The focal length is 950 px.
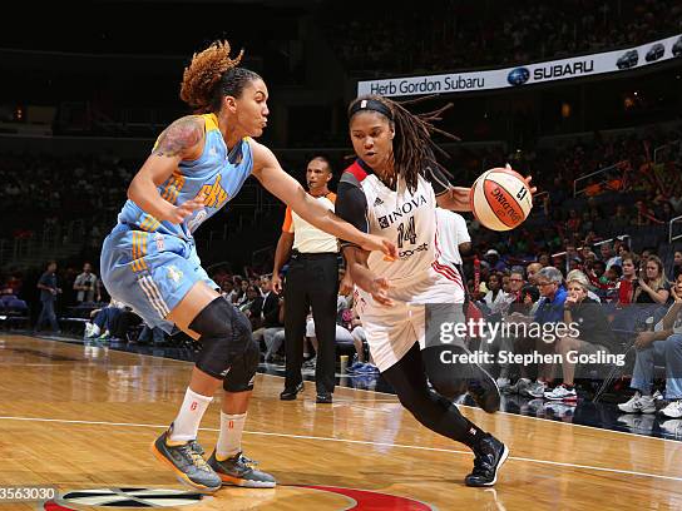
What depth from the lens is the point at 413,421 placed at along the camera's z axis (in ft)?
24.1

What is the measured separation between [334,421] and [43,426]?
211cm

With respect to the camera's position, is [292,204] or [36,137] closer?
[292,204]

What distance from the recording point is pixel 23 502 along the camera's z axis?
3.83m

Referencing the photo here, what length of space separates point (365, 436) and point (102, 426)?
179 cm

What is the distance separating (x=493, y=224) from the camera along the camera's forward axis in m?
4.89

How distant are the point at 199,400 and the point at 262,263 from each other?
68.2 ft

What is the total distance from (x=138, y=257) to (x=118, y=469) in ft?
3.92

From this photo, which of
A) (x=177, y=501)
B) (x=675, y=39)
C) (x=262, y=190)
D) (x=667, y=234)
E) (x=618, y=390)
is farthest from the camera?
(x=262, y=190)

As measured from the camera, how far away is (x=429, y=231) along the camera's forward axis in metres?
4.74

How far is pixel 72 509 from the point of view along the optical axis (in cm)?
372

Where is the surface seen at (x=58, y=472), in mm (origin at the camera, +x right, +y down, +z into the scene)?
(-1369, 1053, 4608)

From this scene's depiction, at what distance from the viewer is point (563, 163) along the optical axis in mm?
24598

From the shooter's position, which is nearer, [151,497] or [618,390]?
[151,497]

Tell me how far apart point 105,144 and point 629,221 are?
21.2 m

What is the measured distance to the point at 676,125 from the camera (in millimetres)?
24847

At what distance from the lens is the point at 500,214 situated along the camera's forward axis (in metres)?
4.88

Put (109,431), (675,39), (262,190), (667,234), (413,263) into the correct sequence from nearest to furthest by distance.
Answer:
(413,263), (109,431), (667,234), (675,39), (262,190)

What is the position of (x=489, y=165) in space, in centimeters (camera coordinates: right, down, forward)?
(418, -252, 2656)

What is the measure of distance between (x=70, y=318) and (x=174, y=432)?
18.3 metres

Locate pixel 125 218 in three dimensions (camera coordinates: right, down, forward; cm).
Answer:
(-99, -17, 437)

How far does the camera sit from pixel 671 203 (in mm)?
17731

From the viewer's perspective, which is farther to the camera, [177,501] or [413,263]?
[413,263]
